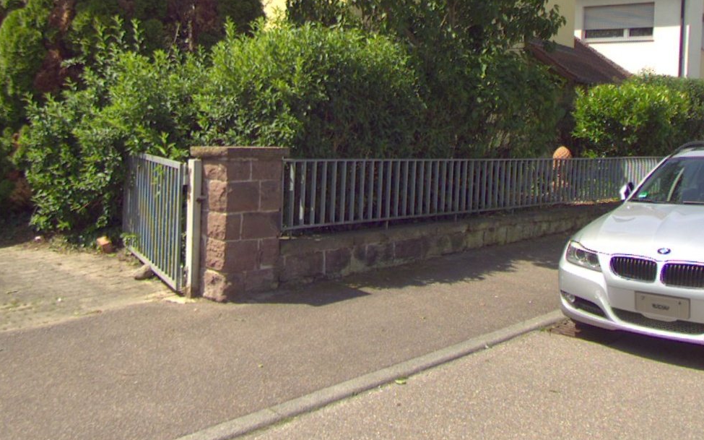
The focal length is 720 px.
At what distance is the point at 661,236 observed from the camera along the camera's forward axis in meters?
5.26

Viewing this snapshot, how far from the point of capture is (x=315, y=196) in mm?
6754

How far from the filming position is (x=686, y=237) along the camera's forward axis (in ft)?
17.0

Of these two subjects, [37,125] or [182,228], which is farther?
[37,125]

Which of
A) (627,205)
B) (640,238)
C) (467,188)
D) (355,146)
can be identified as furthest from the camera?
(467,188)

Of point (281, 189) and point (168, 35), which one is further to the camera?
point (168, 35)

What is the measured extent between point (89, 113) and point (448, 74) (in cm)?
413

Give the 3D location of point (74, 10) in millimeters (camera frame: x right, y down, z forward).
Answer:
(-3309, -2386, 8073)

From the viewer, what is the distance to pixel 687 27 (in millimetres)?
25173

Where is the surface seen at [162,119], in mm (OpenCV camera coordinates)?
(-1902, -961, 7007)

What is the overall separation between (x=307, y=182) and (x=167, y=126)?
1.56 metres

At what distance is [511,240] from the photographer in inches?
357

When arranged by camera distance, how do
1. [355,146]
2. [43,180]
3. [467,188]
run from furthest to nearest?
[467,188], [43,180], [355,146]

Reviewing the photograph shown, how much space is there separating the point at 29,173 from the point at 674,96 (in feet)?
37.2

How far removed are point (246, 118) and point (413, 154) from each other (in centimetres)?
209

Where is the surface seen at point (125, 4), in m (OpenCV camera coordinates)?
(-2.71, -2.46, 8.15)

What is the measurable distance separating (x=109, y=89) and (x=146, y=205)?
1314 millimetres

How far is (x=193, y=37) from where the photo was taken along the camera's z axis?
9040 millimetres

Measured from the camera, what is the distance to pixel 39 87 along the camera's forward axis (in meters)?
8.11

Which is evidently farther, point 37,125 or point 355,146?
point 37,125

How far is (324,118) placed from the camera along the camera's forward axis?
23.0 feet

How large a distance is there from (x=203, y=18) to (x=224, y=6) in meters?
0.33

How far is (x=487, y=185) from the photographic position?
8.80m
